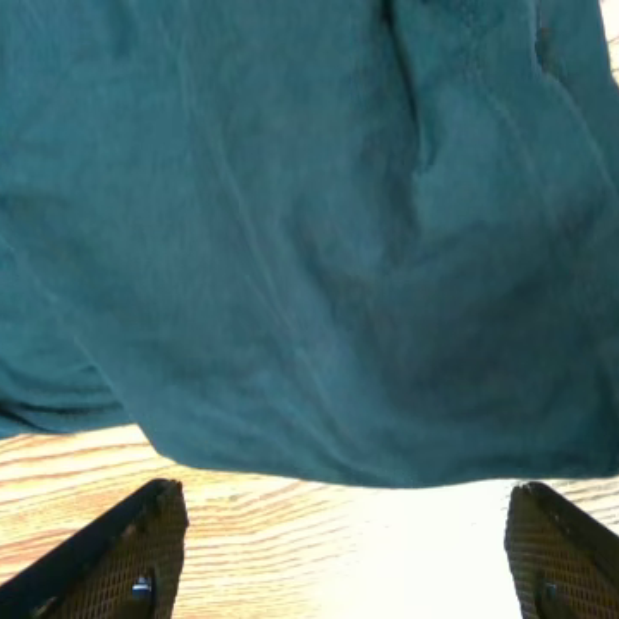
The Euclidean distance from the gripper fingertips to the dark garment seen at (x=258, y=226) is 13 centimeters.
